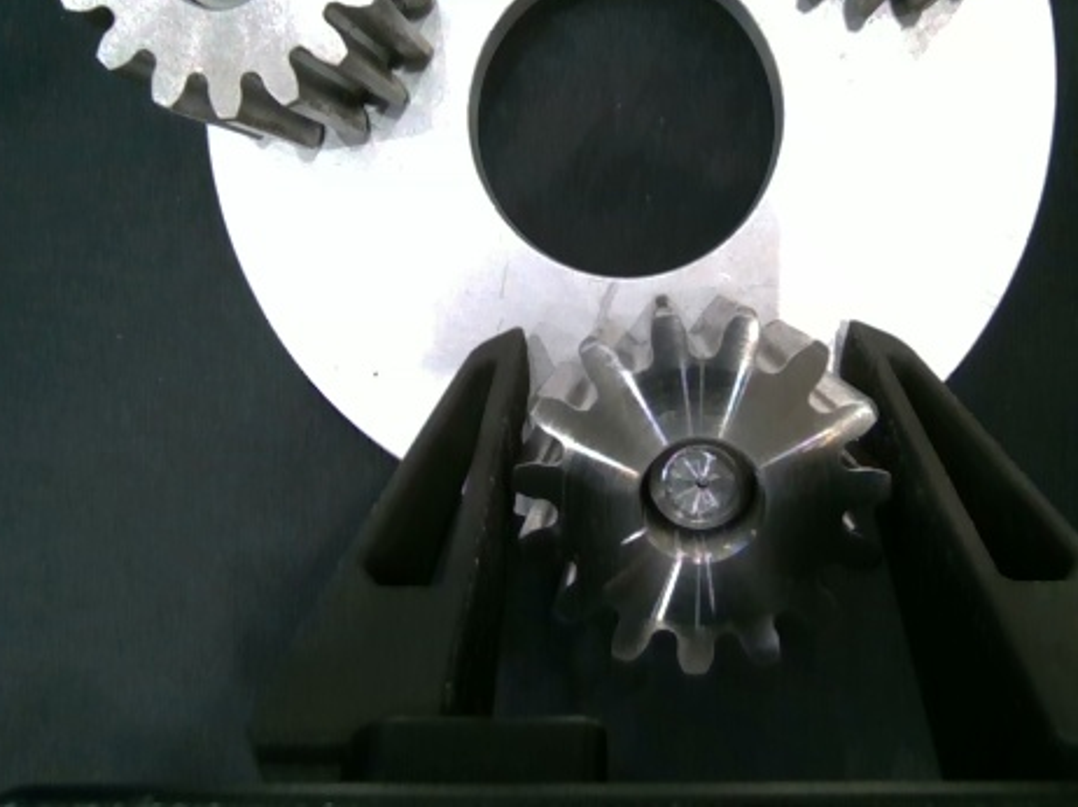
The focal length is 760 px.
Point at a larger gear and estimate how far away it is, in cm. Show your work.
Position in the image: (698, 493)
Endpoints: (564, 613), (828, 355)
Span in pixels = √((828 - 564)² + (613 - 355)²) = 369 px
Physical span ≈ 4.8 cm
Distance = focal length · physical span / span in pixels = 760 · 4.8 / 369 = 9.9 cm
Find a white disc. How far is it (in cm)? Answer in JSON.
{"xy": [372, 295], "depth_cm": 12.7}
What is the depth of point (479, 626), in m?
0.078
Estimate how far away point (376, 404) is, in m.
0.130
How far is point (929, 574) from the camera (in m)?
0.086
